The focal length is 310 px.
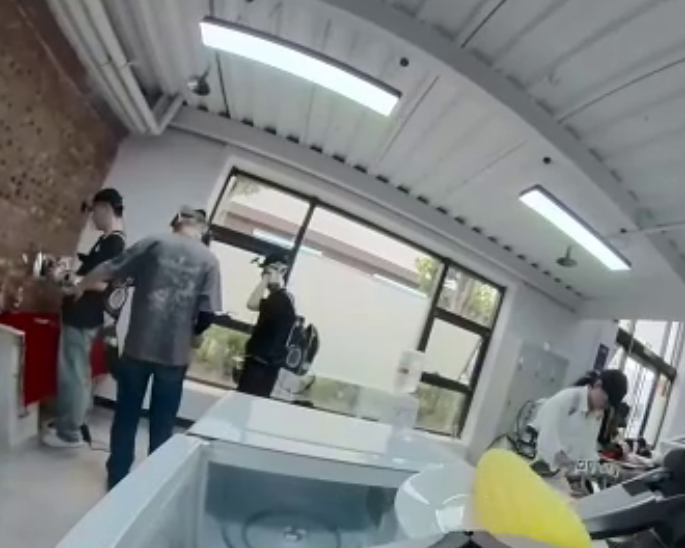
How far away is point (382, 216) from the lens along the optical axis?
138.77 inches

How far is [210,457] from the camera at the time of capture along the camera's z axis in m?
0.35

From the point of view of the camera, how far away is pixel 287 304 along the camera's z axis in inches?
95.57

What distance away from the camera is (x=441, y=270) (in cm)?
376.9

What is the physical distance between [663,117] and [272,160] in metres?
3.25

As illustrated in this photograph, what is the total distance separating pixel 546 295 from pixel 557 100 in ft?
9.45

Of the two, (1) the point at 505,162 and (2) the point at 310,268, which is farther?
(2) the point at 310,268

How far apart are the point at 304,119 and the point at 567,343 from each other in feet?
13.60

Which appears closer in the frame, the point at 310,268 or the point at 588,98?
the point at 588,98

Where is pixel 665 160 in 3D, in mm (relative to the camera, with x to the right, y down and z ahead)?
(1811, -895, 1314)

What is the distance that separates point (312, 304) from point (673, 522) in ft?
11.58

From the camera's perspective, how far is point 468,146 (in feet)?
7.62

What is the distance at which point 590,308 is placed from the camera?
340.3cm

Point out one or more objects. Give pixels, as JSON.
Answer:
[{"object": "corn", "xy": [530, 501]}]

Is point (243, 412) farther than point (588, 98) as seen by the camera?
No

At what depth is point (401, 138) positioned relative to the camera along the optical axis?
262.7 centimetres

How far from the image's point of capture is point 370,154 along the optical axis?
3.06 metres

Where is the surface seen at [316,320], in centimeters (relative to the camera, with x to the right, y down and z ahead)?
(-28.8, 49.2, 354.4)
